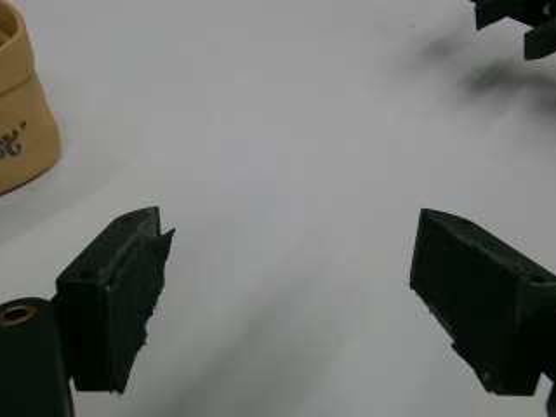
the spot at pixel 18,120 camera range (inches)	7
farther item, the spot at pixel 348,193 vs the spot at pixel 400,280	spot at pixel 348,193
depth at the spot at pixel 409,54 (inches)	15
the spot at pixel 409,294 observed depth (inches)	8
